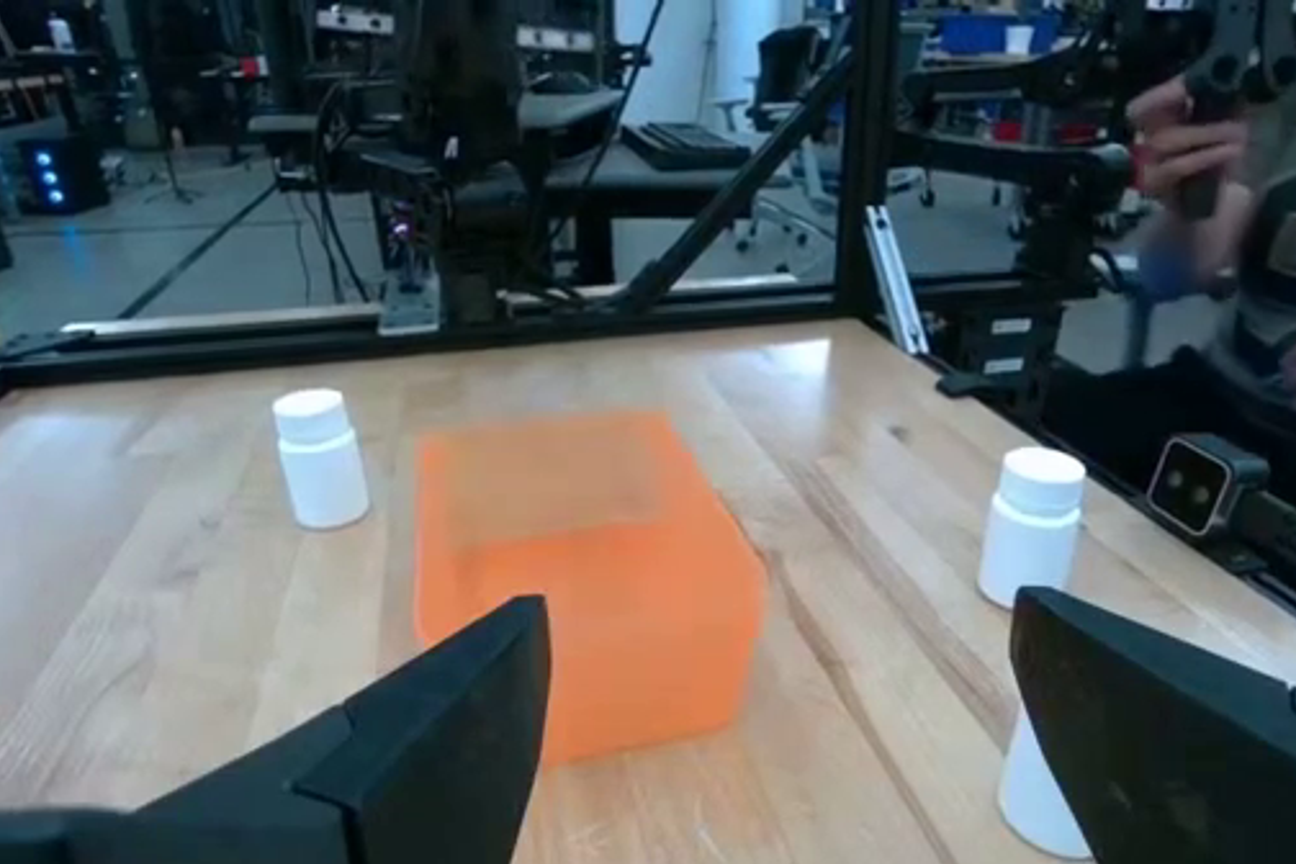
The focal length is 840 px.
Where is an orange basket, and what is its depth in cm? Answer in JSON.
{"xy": [574, 515], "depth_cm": 44.8}
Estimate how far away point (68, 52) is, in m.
4.11
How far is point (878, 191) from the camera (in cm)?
75.8
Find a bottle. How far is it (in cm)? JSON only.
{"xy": [1032, 531], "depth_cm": 38.0}
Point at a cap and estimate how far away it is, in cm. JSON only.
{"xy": [1042, 474], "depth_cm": 37.3}
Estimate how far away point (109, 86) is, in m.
4.25
